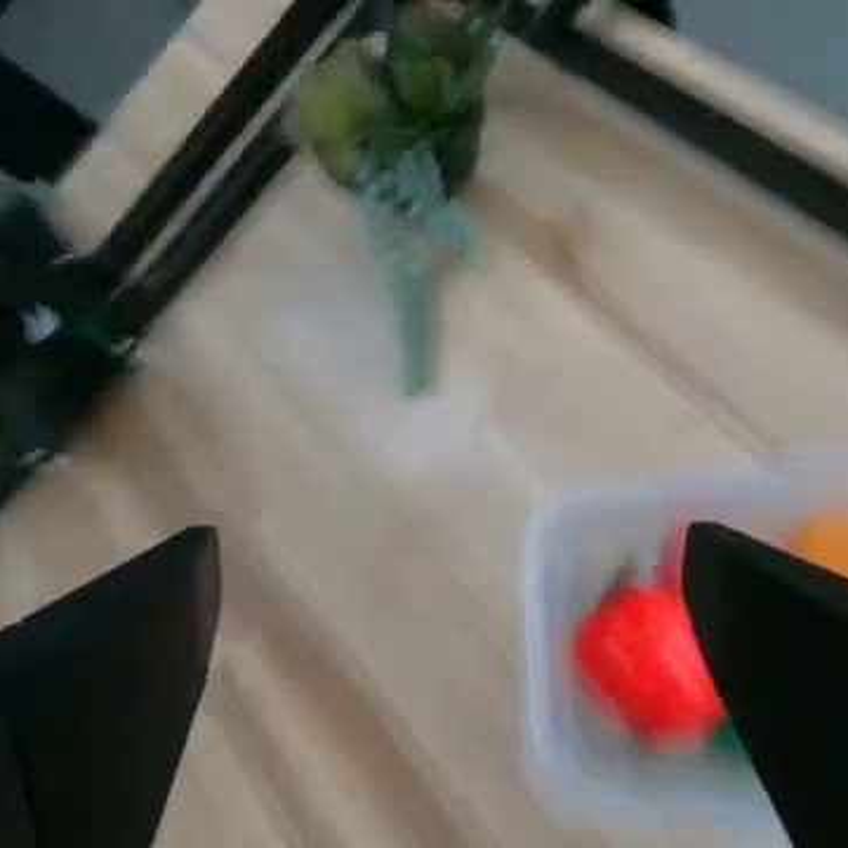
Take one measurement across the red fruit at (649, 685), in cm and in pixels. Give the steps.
Actual size ≈ 5.8 cm
Opposite edges: (615, 595), (672, 745)
Size in pixels = √((672 − 615)² + (745 − 595)²) = 160 px
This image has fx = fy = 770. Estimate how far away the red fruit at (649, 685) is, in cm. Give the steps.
Depth = focal length × actual size ÷ size in pixels = 770 × 5.8 ÷ 160 = 27.9 cm
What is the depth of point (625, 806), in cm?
34.0
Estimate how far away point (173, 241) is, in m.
0.540
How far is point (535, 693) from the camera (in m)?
0.290
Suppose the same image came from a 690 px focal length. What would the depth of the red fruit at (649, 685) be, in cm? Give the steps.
Depth = focal length × actual size ÷ size in pixels = 690 × 5.8 ÷ 160 = 25.0 cm
